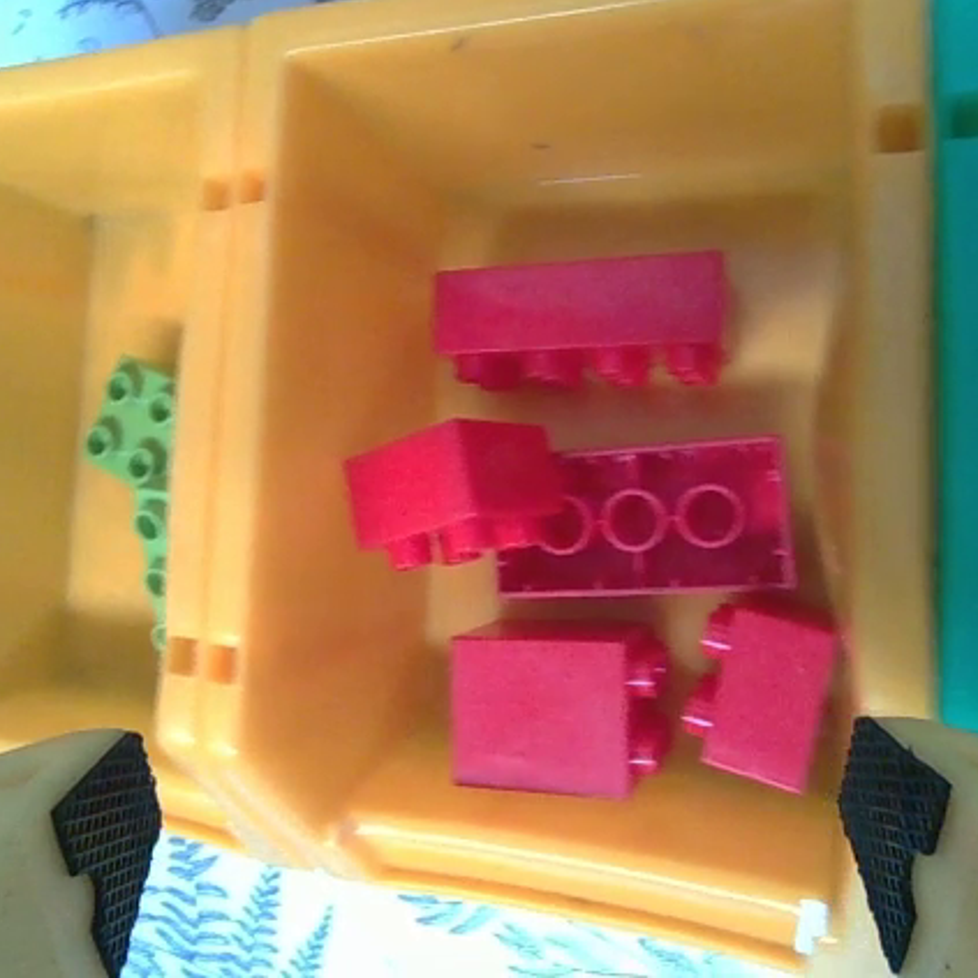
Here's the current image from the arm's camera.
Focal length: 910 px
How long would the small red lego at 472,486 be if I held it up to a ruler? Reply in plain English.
My estimate is 4.3 cm.
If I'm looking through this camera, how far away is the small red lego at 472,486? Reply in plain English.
It's 17.1 cm away.
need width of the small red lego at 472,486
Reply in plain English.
It measures about 2.6 cm.
